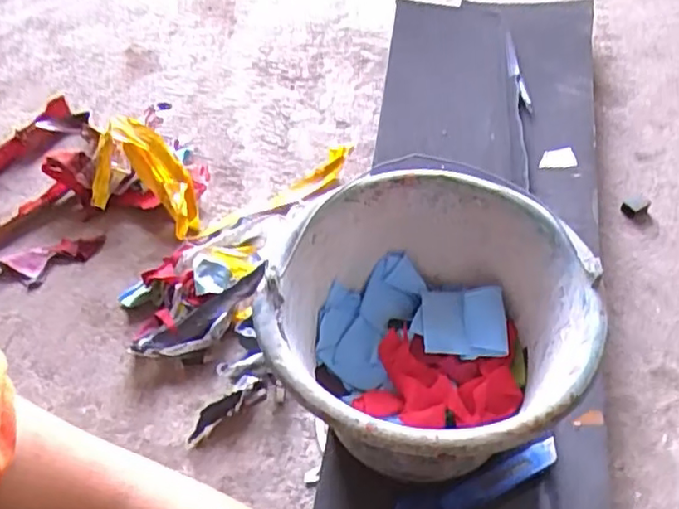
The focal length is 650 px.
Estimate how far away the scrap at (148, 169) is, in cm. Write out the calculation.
Opposite edges: (111, 119), (196, 233)
Actual size ≈ 17.9 cm
Size in pixels = √((196 − 111)² + (233 − 119)²) = 142 px
Depth = focal length × actual size ÷ size in pixels = 650 × 17.9 ÷ 142 = 81.9 cm
